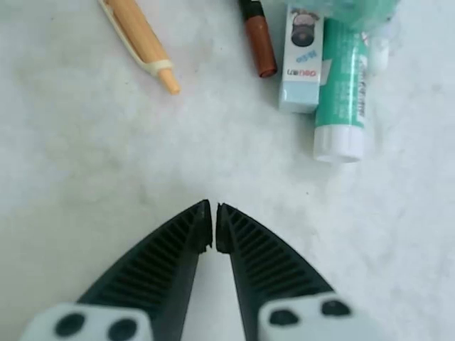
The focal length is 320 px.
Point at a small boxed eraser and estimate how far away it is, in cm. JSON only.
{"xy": [302, 60], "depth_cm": 12.5}
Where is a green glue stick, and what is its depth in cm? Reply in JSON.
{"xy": [345, 99], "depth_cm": 12.0}
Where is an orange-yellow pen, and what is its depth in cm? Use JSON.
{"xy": [138, 35], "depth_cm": 13.3}
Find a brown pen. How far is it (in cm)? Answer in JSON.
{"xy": [257, 39], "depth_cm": 13.5}
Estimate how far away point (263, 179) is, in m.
0.135
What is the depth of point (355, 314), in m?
0.073
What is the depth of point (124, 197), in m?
0.135
